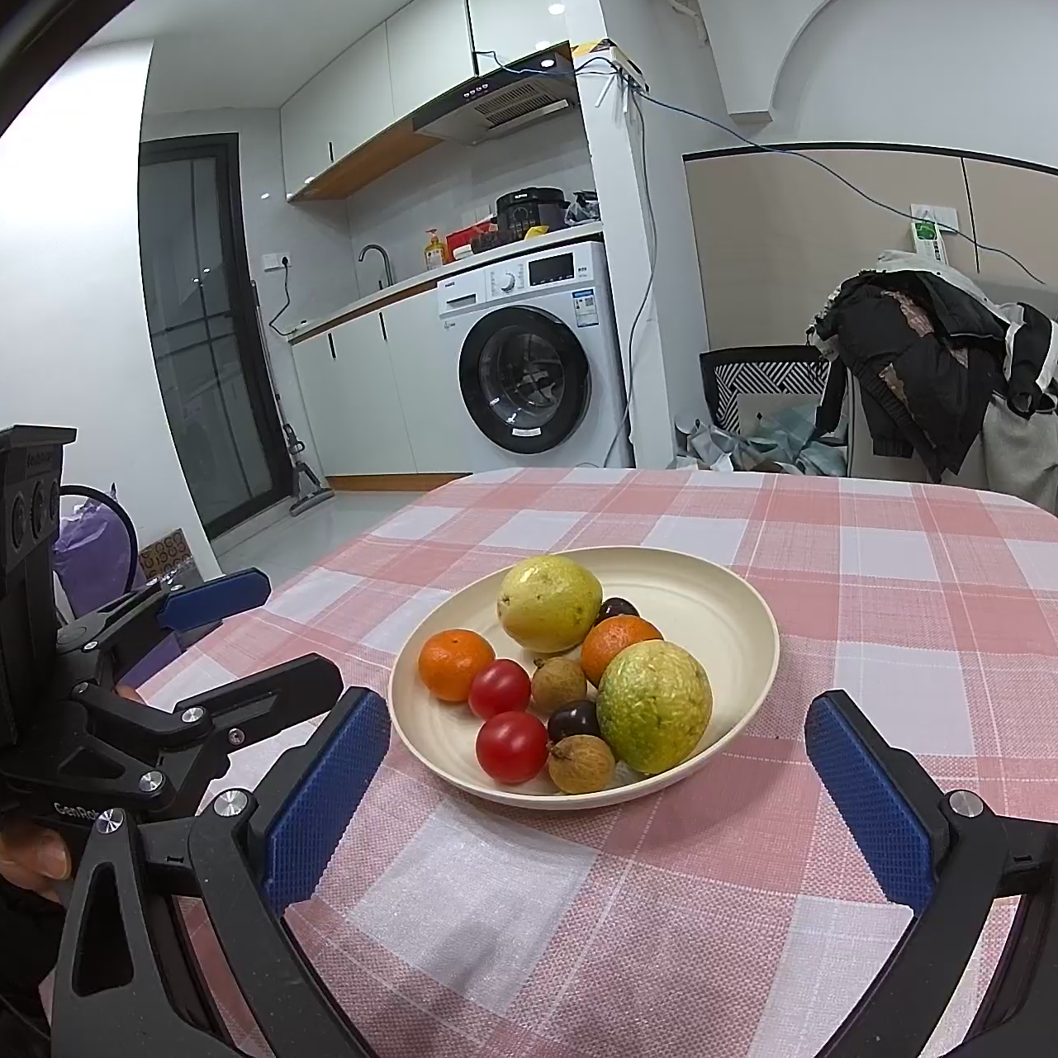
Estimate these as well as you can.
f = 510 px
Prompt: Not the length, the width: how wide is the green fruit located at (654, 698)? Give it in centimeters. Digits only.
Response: 5

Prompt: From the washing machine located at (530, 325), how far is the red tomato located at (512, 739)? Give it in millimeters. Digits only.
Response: 1451

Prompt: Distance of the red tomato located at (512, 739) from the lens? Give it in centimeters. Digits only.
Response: 19

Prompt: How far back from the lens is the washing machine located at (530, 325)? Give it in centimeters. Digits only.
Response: 141

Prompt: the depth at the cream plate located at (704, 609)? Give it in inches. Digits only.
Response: 11

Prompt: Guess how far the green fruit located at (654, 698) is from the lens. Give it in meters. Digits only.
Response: 0.18

